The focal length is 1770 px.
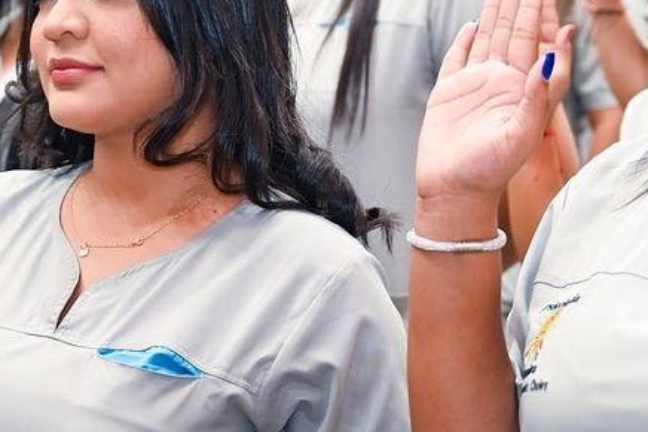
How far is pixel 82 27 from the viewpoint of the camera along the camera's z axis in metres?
1.73

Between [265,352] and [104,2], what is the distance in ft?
1.28

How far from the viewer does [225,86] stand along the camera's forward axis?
1.76 metres

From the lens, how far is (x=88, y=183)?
72.6 inches

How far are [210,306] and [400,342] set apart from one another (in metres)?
0.18

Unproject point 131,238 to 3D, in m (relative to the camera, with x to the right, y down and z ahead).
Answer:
(-0.19, 0.02, 1.76)

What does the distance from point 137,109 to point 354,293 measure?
0.94 ft

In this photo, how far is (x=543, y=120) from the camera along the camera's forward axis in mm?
1533

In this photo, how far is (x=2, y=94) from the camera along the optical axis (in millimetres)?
3180

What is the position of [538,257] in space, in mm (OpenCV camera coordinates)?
(197, 38, 1629)

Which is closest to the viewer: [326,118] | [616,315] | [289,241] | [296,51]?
[616,315]

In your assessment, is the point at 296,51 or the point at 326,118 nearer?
the point at 296,51

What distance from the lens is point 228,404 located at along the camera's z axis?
1642 mm

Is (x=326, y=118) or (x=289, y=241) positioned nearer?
(x=289, y=241)

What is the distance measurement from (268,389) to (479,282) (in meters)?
0.25

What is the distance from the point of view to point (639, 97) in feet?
7.55

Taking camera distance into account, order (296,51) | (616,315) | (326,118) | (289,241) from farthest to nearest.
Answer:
(326,118)
(296,51)
(289,241)
(616,315)

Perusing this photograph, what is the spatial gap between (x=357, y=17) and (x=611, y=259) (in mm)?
1389

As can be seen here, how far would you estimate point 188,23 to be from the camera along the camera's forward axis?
5.71ft

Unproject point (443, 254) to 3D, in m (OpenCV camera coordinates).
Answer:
(0.10, 0.03, 1.52)

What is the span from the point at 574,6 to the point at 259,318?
216 cm

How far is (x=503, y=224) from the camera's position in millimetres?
2857

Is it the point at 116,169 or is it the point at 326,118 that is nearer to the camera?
the point at 116,169
